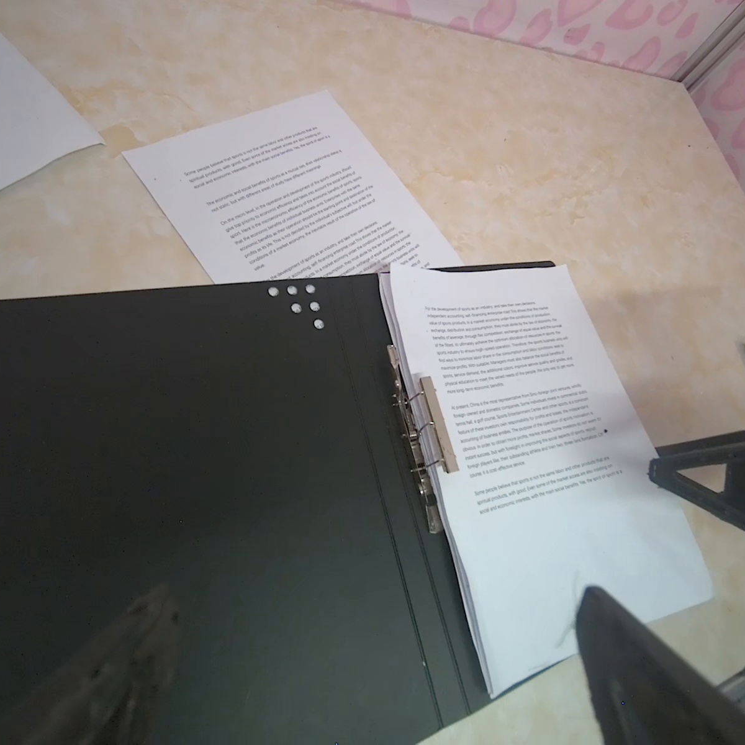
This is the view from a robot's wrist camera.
Q: What is the projected distance from the fingertips to the clip at (427, 426) along the approach direction?
A: 19.4cm
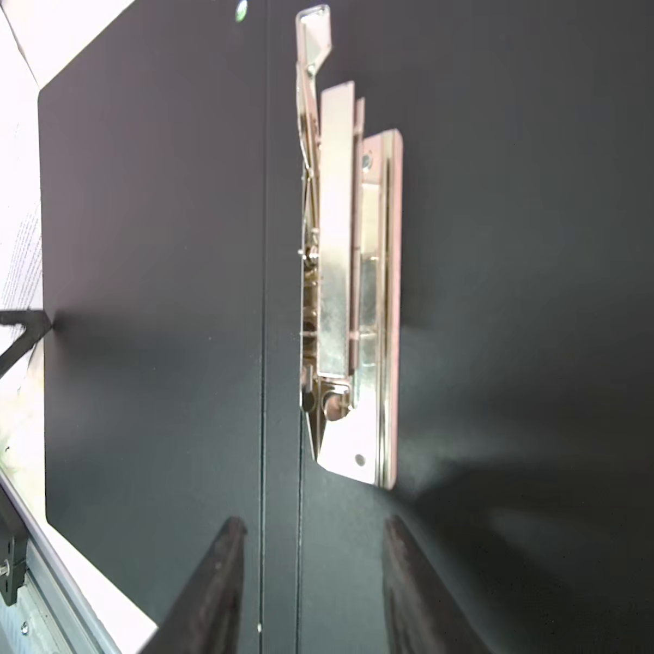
Q: What is the projected distance from the fingertips to the clip at (356, 284) along the approach direction?
A: 2.9cm
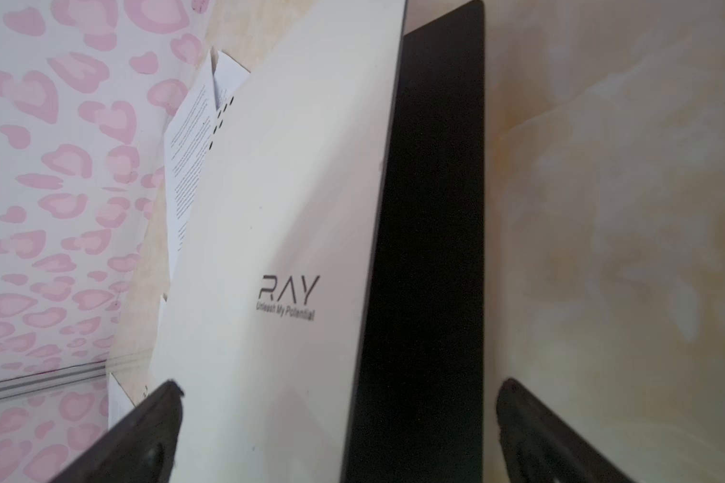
Q: What is the projected distance from the fingertips to the cover at (277, 224) along the approach direction?
A: 8.5cm
